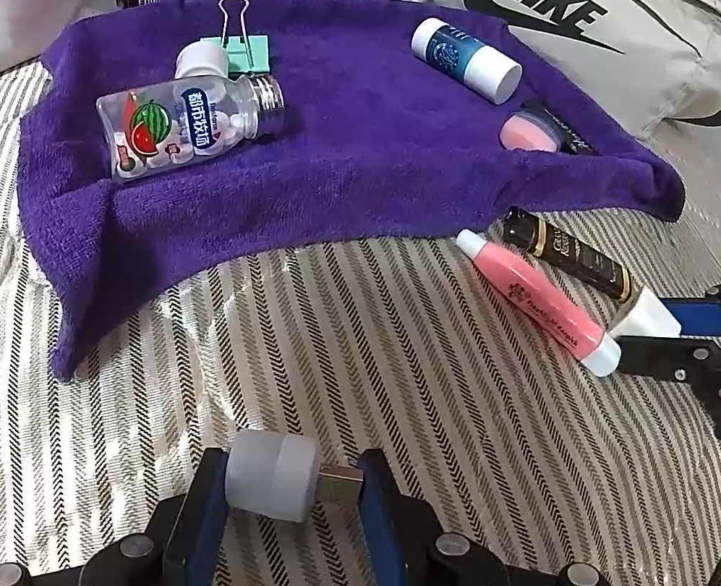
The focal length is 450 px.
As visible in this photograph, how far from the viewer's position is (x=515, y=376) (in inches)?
6.51

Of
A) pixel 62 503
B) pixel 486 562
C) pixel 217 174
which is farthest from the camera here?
pixel 217 174

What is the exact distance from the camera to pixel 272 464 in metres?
0.100

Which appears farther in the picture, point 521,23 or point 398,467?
point 521,23

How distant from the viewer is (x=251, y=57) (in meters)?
0.238

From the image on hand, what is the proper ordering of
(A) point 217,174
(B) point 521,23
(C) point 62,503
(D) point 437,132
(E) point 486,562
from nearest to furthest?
1. (E) point 486,562
2. (C) point 62,503
3. (A) point 217,174
4. (D) point 437,132
5. (B) point 521,23

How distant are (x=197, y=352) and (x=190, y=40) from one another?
22.6 cm

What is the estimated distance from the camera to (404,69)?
28.8 centimetres

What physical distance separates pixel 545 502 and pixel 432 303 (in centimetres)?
8.8

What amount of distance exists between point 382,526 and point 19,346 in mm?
139

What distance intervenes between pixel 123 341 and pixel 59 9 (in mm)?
281

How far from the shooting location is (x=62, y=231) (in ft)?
0.357

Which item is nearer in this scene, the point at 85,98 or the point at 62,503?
the point at 62,503

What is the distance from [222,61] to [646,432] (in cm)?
27.5

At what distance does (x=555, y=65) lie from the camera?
0.341 meters

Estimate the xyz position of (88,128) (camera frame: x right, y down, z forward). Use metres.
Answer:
(-0.120, -0.081, 0.167)

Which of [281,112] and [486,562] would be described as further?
[281,112]

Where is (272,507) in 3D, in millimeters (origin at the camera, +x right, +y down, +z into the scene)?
(-21, 53, 99)

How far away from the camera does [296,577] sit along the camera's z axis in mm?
107

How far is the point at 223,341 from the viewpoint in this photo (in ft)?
0.481

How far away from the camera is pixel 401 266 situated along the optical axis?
0.605 ft

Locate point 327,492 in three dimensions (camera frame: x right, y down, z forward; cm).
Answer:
(-0.7, 5.1, 10.7)

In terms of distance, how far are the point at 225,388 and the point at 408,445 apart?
0.207 feet
